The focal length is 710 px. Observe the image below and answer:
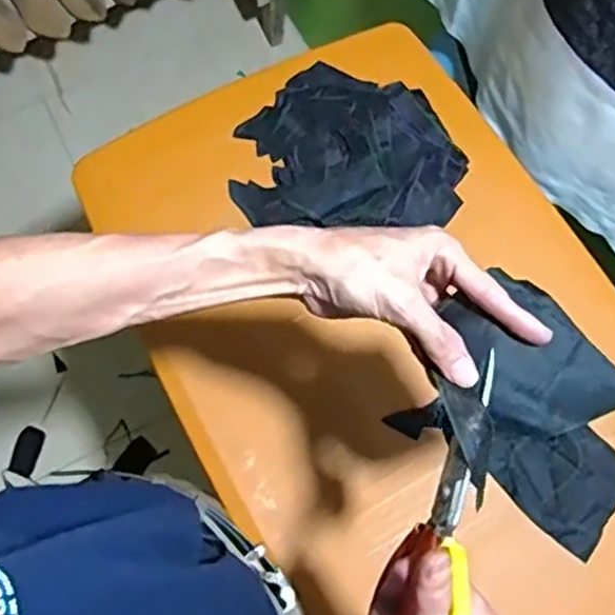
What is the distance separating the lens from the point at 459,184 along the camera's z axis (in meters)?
0.831

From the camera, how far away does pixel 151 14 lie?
1.764 m

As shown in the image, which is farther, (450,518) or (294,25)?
(294,25)

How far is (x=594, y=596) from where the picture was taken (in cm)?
72.8

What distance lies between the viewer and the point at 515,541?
73.9 cm

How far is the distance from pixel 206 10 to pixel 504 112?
109.5 centimetres

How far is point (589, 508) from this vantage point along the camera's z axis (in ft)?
2.437

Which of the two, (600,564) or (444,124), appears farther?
(444,124)

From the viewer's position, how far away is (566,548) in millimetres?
737

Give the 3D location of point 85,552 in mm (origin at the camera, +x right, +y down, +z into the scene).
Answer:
(-90, 99, 296)

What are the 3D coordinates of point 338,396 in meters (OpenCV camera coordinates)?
(0.033, 0.093, 0.760)

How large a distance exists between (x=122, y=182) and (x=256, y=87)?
0.202 metres

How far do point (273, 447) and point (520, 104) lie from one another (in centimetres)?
51.4

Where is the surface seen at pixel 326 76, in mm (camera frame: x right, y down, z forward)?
(24, -287, 859)

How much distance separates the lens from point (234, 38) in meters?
1.725

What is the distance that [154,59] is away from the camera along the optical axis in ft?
5.665

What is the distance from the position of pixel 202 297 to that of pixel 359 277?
0.323 ft

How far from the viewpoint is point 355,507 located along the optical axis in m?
0.731

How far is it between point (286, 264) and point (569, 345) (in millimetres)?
186

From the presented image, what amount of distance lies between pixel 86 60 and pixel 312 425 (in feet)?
4.430

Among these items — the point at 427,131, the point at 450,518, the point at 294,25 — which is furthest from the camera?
the point at 294,25

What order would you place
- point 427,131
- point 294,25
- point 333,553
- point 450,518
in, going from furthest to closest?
point 294,25
point 427,131
point 333,553
point 450,518

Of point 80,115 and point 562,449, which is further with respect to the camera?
point 80,115
